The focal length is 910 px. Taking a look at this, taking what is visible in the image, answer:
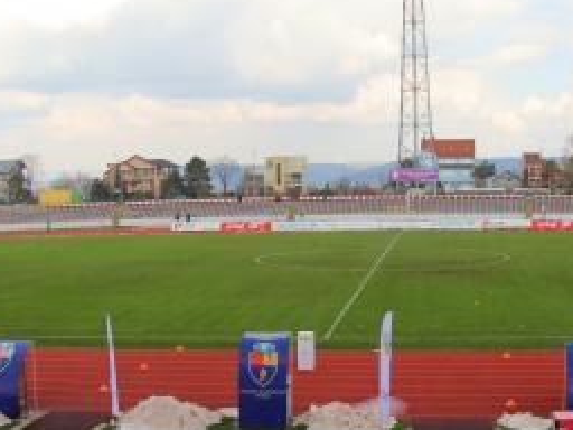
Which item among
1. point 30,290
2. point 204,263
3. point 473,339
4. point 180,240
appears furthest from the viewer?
point 180,240

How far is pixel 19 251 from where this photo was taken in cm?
6509

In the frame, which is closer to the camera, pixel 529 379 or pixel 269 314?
pixel 529 379

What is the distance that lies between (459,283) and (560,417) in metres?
25.7

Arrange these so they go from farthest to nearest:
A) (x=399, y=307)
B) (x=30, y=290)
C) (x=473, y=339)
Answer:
(x=30, y=290) > (x=399, y=307) > (x=473, y=339)

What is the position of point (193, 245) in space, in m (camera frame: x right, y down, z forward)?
(-6.64, 2.26, 66.21)

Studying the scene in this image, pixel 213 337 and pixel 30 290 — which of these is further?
pixel 30 290

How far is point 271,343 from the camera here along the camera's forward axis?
21.5m

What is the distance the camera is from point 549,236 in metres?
67.5

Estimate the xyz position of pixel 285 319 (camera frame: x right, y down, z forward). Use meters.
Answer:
(-0.03, 4.04, 34.93)

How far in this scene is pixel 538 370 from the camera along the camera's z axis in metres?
26.4

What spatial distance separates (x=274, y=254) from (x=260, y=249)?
346 cm

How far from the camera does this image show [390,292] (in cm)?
4085

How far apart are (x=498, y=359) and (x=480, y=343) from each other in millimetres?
2190

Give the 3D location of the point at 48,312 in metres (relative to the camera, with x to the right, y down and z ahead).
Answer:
(-9.96, 4.14, 38.73)

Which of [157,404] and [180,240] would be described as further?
[180,240]

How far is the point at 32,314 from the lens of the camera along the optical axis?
38333 mm

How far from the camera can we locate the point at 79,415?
23620mm

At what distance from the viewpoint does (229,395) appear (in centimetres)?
2558

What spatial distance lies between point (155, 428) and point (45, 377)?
26.7ft

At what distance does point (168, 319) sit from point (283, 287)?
7884mm

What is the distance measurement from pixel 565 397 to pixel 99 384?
44.5ft

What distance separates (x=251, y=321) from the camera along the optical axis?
3496cm
